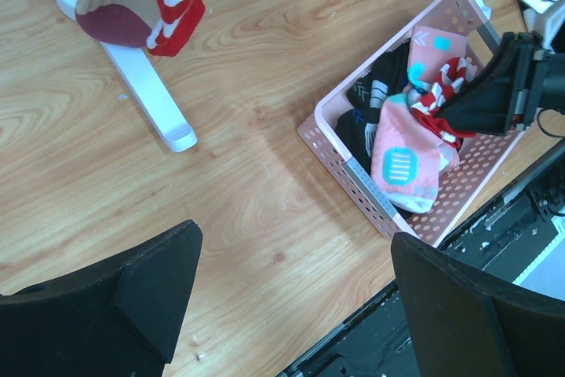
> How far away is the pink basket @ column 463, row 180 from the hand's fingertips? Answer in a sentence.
The pink basket @ column 463, row 180 sits 14.4 in from the gripper's fingertips.
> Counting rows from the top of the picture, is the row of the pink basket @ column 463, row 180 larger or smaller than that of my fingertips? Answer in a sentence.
The row number is smaller for the pink basket @ column 463, row 180.
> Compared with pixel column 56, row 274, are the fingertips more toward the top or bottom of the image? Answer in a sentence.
The fingertips are nearer the top of the image than pixel column 56, row 274.
